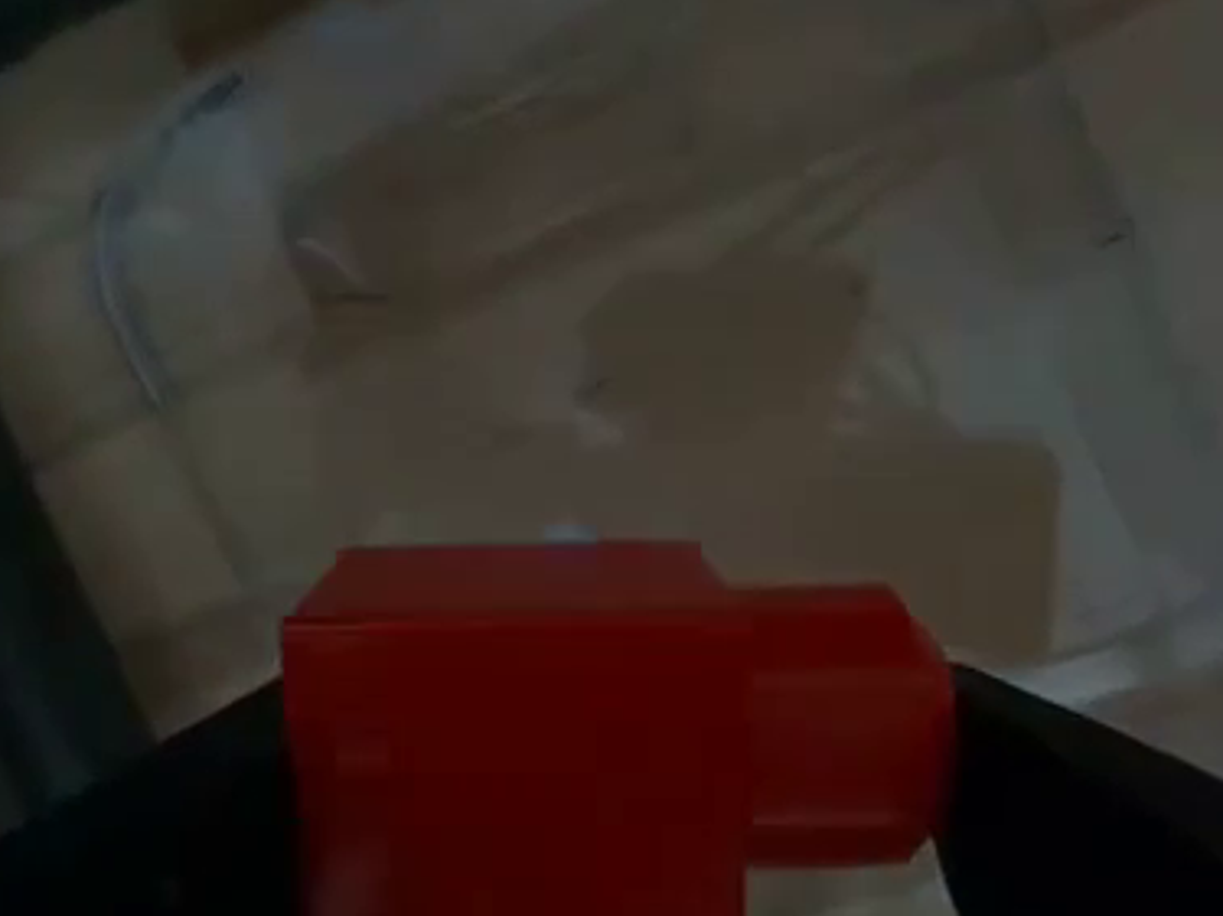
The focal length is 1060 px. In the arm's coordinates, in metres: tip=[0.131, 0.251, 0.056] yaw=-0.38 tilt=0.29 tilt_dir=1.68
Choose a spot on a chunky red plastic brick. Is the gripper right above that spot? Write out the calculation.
Chunky red plastic brick: at (611, 754)
Where the gripper would land: (650, 718)
Error right in the image ≈ -0.002 m
Error up in the image ≈ 0.003 m
Image right, in the arm's axes = (cos(yaw), sin(yaw)) = (cos(-0.38), sin(-0.38)) = (0.929, -0.371)
Image up, in the arm's axes = (-sin(yaw), cos(yaw)) = (0.371, 0.929)
Move = error right × image right + error up × image up = -0.002 × (0.929, -0.371) + 0.003 × (0.371, 0.929) = (-0.001, 0.004) m
Goal = tip + move = (0.131, 0.251) + (-0.001, 0.004) = (0.130, 0.255) m
Distance to move = √((-0.001)² + 0.004²) = 0.004 m
Lined up (within 0.02 m)? 0.004 < 0.02, so yes
